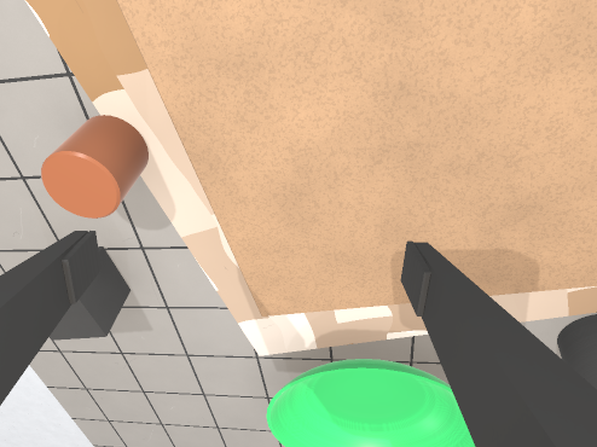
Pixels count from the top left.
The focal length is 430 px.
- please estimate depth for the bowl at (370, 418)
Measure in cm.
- roughly 37.8 cm
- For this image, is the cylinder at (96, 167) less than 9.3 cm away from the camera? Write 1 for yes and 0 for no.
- 0
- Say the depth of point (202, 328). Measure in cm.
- roughly 33.0 cm
